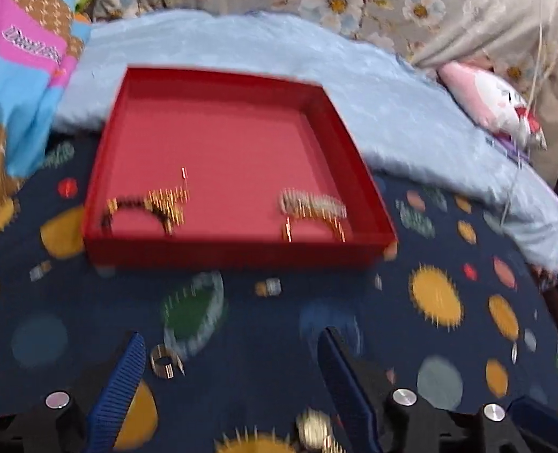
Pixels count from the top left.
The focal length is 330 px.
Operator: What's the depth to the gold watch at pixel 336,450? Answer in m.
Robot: 0.166m.
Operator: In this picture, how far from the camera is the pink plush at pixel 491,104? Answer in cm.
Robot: 85.9cm.
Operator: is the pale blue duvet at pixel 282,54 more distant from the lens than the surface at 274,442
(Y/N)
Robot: Y.
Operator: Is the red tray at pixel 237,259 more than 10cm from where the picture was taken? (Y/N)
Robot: Y.
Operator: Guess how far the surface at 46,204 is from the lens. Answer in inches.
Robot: 9.9in.
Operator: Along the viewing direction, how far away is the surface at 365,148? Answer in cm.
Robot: 42.3cm.
